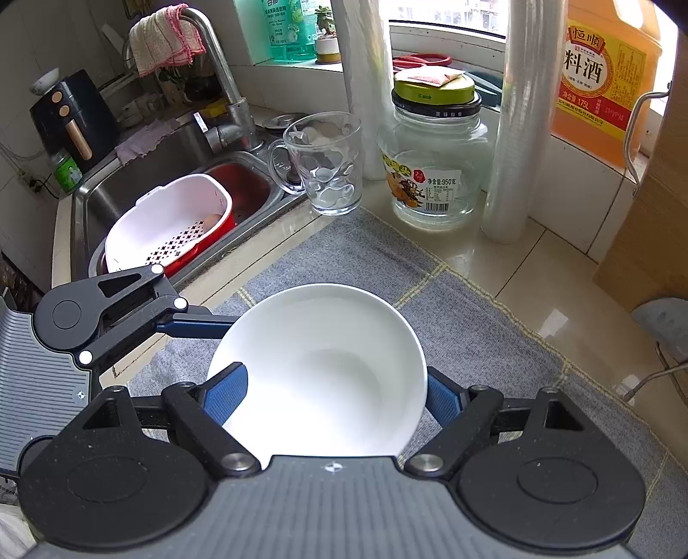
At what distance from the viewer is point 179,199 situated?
472 millimetres

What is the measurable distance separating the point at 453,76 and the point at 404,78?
0.043 meters

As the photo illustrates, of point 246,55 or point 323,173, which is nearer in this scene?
point 323,173

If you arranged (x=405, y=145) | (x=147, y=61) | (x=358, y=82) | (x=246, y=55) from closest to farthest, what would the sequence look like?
(x=405, y=145)
(x=358, y=82)
(x=147, y=61)
(x=246, y=55)

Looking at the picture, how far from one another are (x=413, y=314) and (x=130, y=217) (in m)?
0.459

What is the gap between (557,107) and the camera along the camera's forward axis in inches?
7.91

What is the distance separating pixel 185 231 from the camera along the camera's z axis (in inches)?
19.20

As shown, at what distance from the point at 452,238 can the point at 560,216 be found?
129 mm

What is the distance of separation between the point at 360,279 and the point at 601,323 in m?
0.240

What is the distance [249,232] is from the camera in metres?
0.349

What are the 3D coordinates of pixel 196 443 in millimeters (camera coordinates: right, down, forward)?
(-31, 34, 63)

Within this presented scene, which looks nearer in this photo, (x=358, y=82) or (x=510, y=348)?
(x=510, y=348)

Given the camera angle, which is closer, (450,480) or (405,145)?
(450,480)

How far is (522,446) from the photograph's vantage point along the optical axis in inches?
2.23

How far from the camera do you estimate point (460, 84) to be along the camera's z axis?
20.8 centimetres

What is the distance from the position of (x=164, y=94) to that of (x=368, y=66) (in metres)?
0.868

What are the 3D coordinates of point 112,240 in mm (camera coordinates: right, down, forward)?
(-344, -85, 408)

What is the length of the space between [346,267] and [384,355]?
0.542 feet

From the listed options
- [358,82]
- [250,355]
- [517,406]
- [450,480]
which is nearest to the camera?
[450,480]

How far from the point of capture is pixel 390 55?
257 millimetres

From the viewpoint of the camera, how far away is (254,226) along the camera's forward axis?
0.350 m

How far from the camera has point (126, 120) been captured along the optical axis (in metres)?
0.770

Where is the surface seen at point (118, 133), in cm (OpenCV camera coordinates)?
(-66.7, -50.5, 73.7)
